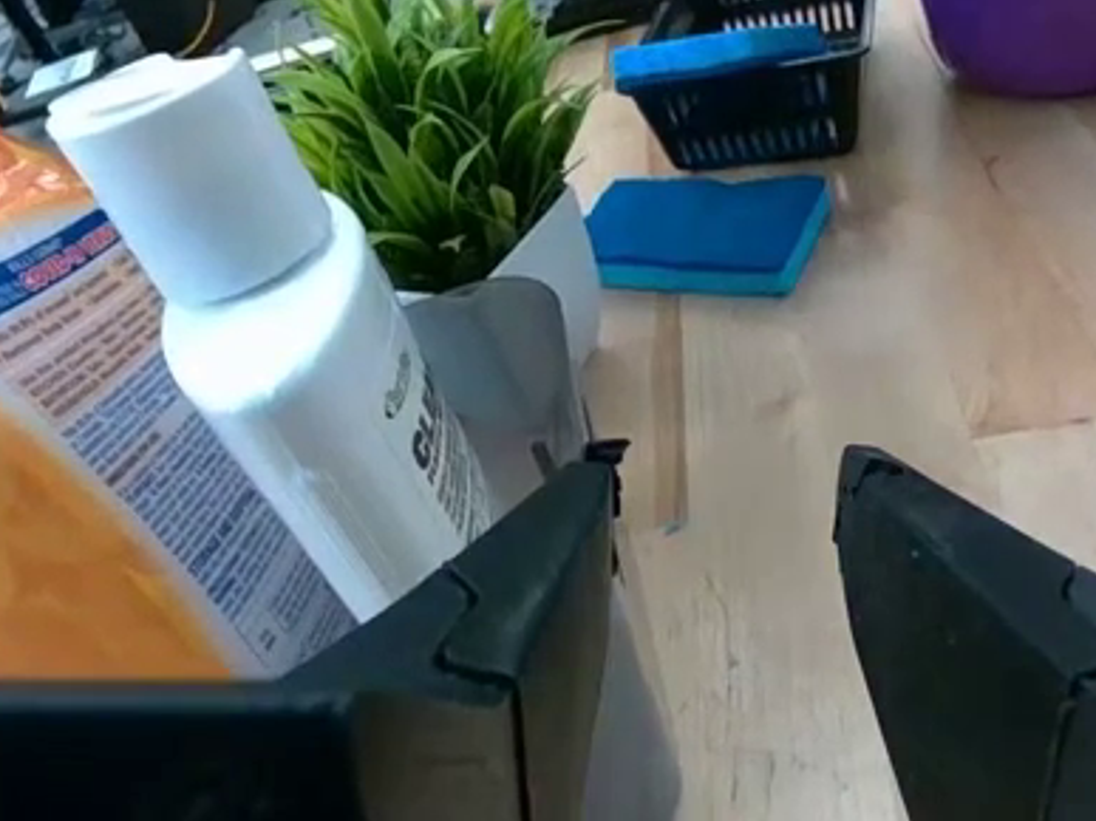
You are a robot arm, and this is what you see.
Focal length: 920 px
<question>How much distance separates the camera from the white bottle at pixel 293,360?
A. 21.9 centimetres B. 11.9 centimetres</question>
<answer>B</answer>
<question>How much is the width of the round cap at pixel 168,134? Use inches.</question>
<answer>1.0 inches.</answer>
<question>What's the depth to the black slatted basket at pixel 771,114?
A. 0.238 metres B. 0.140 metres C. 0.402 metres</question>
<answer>C</answer>
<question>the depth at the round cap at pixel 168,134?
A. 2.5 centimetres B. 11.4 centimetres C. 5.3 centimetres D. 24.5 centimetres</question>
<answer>B</answer>
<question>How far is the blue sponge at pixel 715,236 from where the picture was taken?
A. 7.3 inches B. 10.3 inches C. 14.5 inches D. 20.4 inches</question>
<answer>C</answer>
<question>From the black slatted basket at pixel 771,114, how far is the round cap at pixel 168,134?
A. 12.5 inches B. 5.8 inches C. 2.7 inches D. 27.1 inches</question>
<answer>A</answer>
